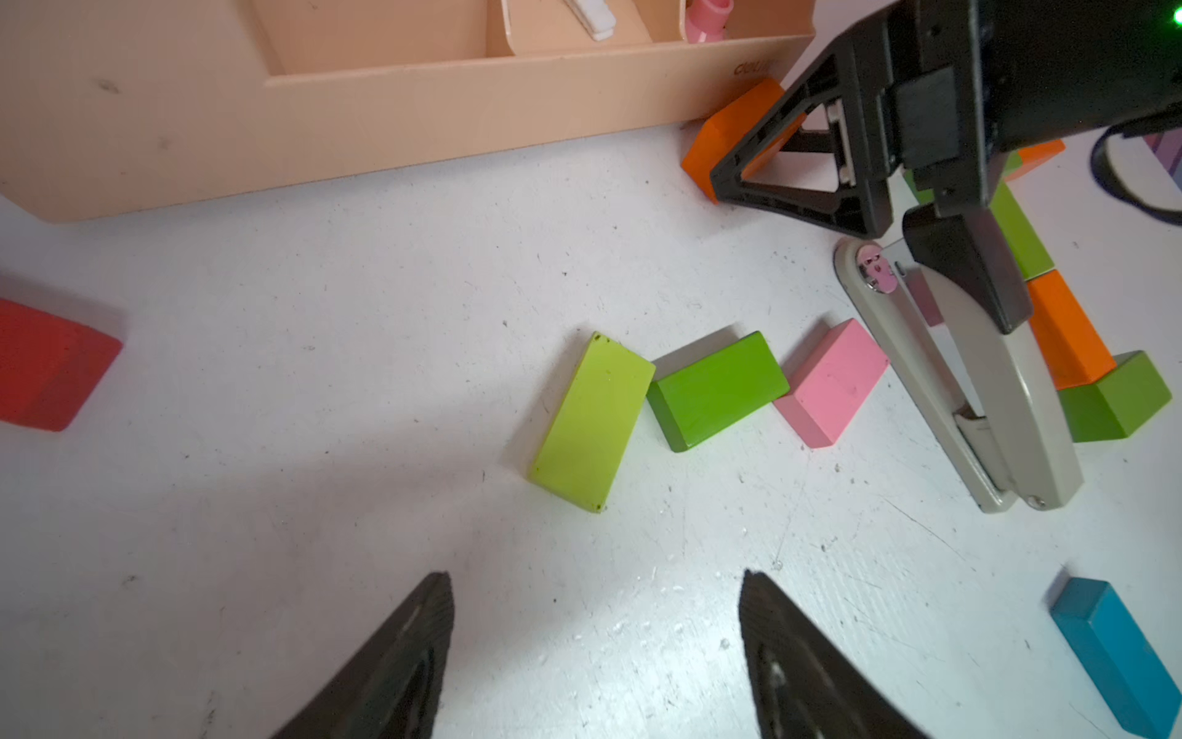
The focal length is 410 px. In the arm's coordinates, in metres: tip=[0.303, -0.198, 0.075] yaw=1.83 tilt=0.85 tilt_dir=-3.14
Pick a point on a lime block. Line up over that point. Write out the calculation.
Lime block: pixel (591, 423)
Where the gripper would land: (547, 570)
Offset right in the picture: about 0.013 m
Offset up in the picture: about 0.047 m
Picture right, in the arm's axes = (cos(yaw), sin(yaw)) = (cos(1.83), sin(1.83)) = (-0.256, 0.967)
Picture up, in the arm's axes = (-sin(yaw), cos(yaw)) = (-0.967, -0.256)
Move = offset right * picture right + offset up * picture up = 0.013 * (-0.256, 0.967) + 0.047 * (-0.967, -0.256) = (-0.049, 0.001) m
Goal = tip + move = (0.303, -0.198) + (-0.049, 0.001) = (0.254, -0.197) m
Distance to move = sqrt((-0.049)^2 + 0.001^2) = 0.049 m
Lined up before the move (within 0.02 m)? 0.049 >= 0.02, so no
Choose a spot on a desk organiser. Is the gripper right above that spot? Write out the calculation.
Desk organiser: pixel (384, 115)
Where the gripper would land: (547, 570)
Offset right in the picture: about -0.070 m
Offset up in the picture: about 0.142 m
Picture right, in the arm's axes = (cos(yaw), sin(yaw)) = (cos(1.83), sin(1.83)) = (-0.256, 0.967)
Picture up, in the arm's axes = (-sin(yaw), cos(yaw)) = (-0.967, -0.256)
Move = offset right * picture right + offset up * picture up = -0.070 * (-0.256, 0.967) + 0.142 * (-0.967, -0.256) = (-0.119, -0.104) m
Goal = tip + move = (0.303, -0.198) + (-0.119, -0.104) = (0.184, -0.302) m
Distance to move = sqrt((-0.119)^2 + (-0.104)^2) = 0.158 m
Lined up (within 0.02 m)? 0.158 >= 0.02, so no
